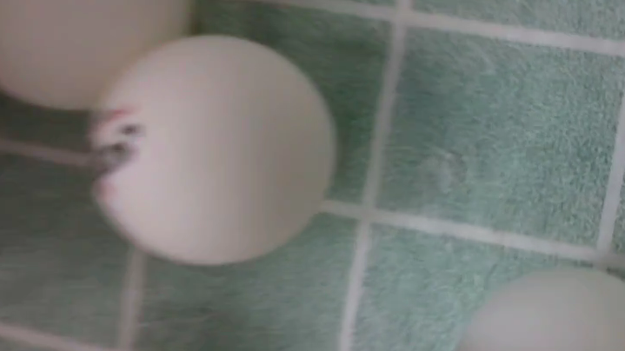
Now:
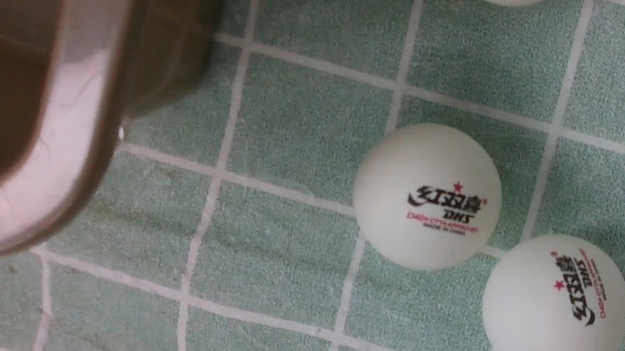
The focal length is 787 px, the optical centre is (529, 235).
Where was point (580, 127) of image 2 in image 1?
out of view
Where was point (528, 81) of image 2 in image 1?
[293, 340]
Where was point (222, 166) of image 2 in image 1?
out of view
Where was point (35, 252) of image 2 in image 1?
out of view
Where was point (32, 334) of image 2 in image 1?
out of view
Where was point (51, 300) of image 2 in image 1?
out of view
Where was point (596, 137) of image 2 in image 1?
out of view
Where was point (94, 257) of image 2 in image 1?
out of view
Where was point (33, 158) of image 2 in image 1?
out of view
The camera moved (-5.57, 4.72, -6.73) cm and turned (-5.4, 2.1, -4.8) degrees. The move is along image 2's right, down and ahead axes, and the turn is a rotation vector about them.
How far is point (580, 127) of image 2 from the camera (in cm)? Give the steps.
Same point in image 1: out of view, so can't triangulate
Estimated depth ≈ 23.0 cm
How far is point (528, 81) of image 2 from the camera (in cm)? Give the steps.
Same point in image 1: (293, 340)
Lens distortion: small
Corrected for the turn = (293, 340) rotated by (5.4, -2.1, 4.8) degrees = (258, 245)
Disparity in x = 258 - 528 = -270 px
Pixels from centre = 258 - 529 = -271 px
Depth = (focal length · move right - pixels from centre · move ahead) / disparity = (787 · (-5.57) - (-271) · (-6.73)) / (-270) = (-4383.59 - 1823.83) / (-270) = -6207.42 / (-270) = 23.0 cm
